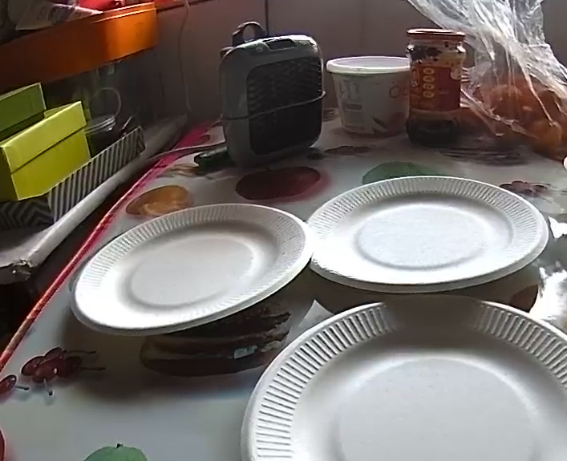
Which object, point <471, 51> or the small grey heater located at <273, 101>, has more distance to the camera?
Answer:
Point <471, 51>.
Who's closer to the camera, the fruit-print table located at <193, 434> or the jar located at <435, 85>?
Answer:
The fruit-print table.
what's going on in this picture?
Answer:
three white paper plates sit on a fruit-patterned table, with a small grey heater-like device, a white tub, a jar and a clear plastic bag behind them and some colourful boxes off to the left.
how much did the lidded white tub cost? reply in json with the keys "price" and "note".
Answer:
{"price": null, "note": "can't tell the price from a photo"}
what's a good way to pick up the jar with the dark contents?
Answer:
grip it firmly around its sides
